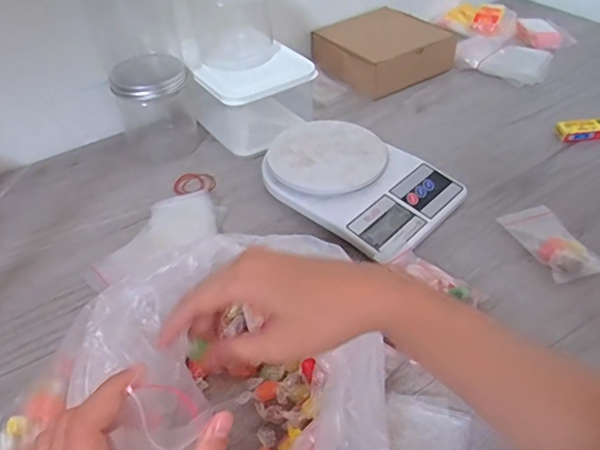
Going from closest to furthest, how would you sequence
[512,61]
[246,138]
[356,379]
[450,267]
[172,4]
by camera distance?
[356,379]
[450,267]
[172,4]
[246,138]
[512,61]

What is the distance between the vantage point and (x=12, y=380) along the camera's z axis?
403mm

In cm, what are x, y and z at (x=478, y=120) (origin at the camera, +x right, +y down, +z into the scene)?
(24.0, -14.1, 67.0)

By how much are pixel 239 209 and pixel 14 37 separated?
31.9cm

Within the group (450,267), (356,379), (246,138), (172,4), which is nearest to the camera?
(356,379)

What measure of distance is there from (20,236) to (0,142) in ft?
0.513

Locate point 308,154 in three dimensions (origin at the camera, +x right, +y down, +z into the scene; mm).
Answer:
(10, -80, 562)

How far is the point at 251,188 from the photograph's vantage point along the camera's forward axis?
575mm

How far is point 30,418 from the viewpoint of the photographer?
336mm

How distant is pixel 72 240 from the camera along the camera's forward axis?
1.714 feet

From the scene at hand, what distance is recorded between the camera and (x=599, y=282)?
451 mm

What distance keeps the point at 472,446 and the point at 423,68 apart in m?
0.539

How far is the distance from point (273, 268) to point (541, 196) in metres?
0.389

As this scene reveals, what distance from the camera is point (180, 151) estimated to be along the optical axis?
648 mm

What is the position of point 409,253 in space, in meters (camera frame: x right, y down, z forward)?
(0.105, 0.027, 0.477)

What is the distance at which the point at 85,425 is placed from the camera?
202 mm

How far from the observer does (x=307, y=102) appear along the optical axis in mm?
682

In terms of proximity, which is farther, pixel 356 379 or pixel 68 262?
pixel 68 262

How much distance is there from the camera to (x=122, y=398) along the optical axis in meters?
0.216

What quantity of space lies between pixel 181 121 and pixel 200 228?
0.222 m

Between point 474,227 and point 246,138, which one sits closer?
point 474,227

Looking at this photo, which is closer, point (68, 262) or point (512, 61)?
point (68, 262)

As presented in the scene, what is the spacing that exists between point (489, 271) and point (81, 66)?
0.519m
